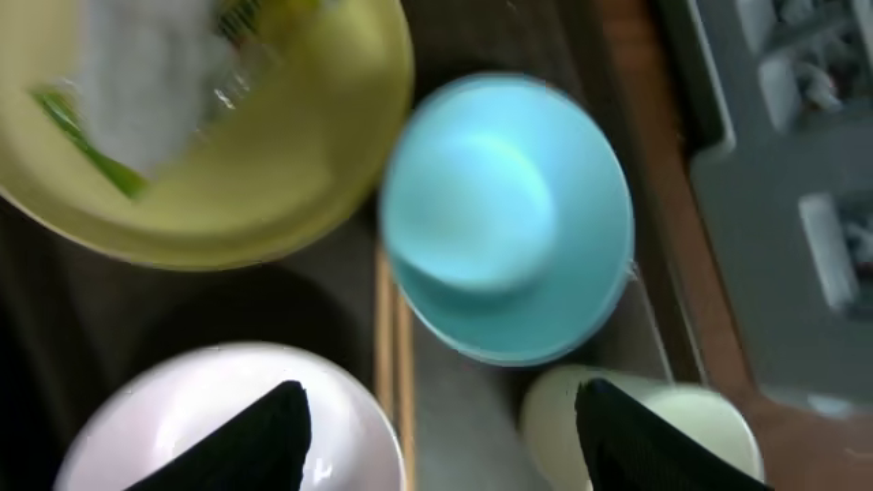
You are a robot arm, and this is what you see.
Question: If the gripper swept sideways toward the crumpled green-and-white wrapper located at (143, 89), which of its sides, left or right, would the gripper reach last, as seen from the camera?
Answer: left

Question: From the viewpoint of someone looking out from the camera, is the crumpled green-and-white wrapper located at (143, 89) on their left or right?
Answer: left

